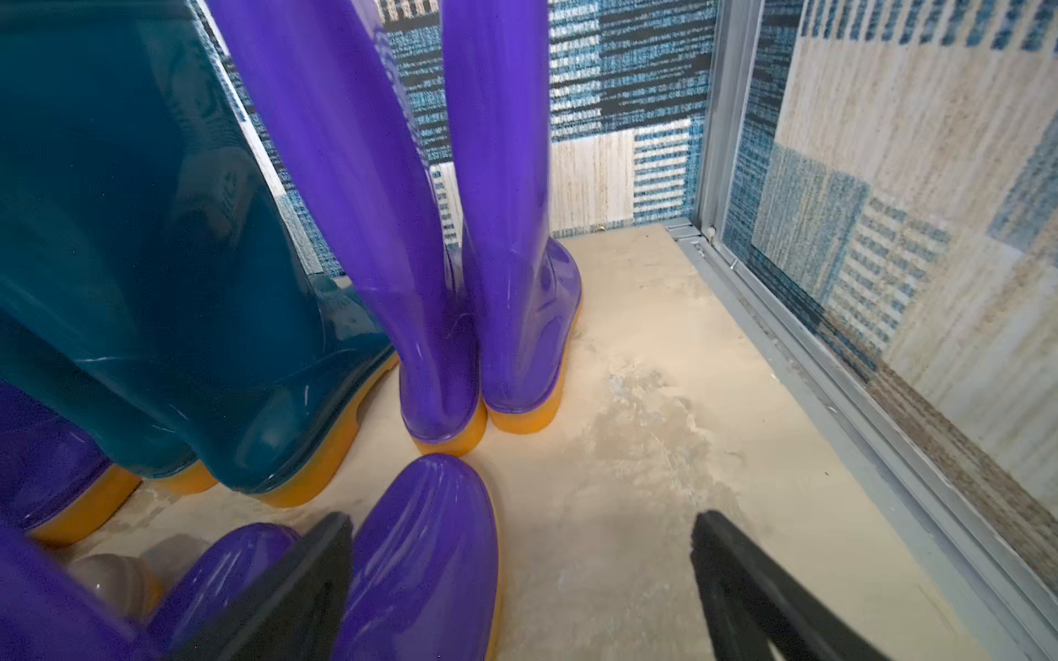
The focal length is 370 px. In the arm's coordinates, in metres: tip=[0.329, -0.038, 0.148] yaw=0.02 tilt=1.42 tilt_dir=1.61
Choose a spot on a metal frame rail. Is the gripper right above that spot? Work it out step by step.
Metal frame rail: at (859, 399)
Going straight down, the gripper lands: below the image
Error right in the image ≈ 0.250 m
Error up in the image ≈ 0.167 m
Image right, in the arm's axes = (cos(yaw), sin(yaw)) = (cos(0.02), sin(0.02)) = (1.000, 0.020)
Image up, in the arm's axes = (-sin(yaw), cos(yaw)) = (-0.020, 1.000)
Move = error right × image right + error up × image up = 0.250 × (1.000, 0.020) + 0.167 × (-0.020, 1.000) = (0.247, 0.172) m
New position = tip + move = (0.329, -0.038) + (0.247, 0.172) = (0.576, 0.134) m
Distance to move = √(0.247² + 0.172²) = 0.301 m
Lined up (within 0.02 m)? 0.301 ≥ 0.02, so no
